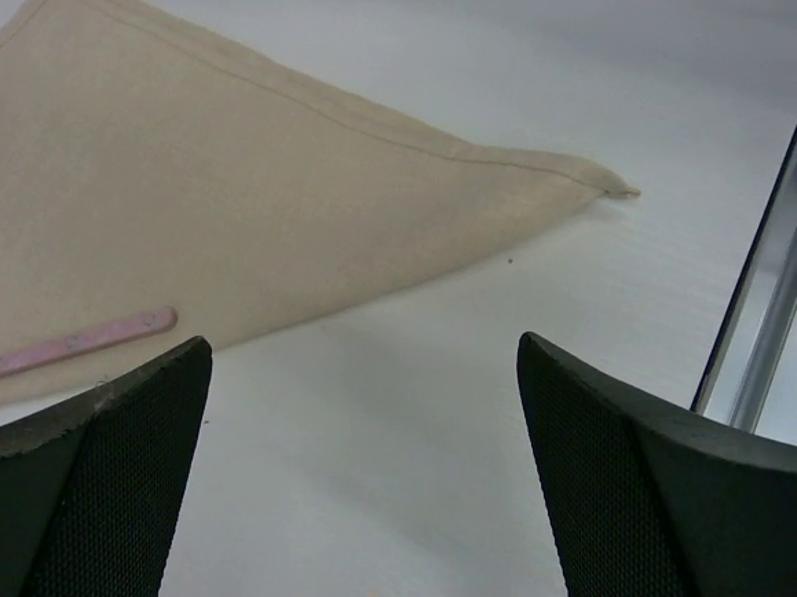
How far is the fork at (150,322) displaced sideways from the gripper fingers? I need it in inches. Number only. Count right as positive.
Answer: -4.5
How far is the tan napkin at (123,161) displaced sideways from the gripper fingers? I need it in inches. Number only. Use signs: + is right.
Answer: -6.0
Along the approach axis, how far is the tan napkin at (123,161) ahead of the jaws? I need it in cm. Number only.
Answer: 19.7
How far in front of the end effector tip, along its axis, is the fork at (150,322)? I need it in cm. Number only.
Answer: 8.8
